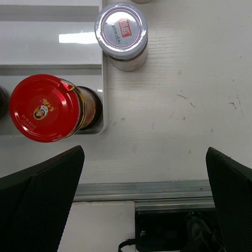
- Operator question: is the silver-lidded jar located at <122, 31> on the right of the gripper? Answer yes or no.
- No.
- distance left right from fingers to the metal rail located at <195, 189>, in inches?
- 3.1 in to the right.
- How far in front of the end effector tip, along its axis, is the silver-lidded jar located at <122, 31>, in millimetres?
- 150 mm.
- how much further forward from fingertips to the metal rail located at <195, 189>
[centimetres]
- 6.3 cm.
